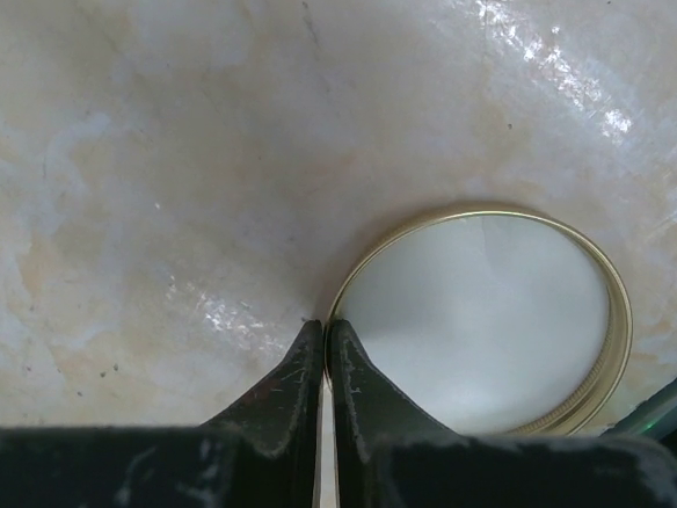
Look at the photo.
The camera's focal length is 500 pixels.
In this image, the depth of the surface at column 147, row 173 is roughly 14 cm.
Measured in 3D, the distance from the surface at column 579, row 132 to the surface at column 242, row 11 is 9 cm.
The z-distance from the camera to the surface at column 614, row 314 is 15 cm.
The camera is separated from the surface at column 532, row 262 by 14 cm.
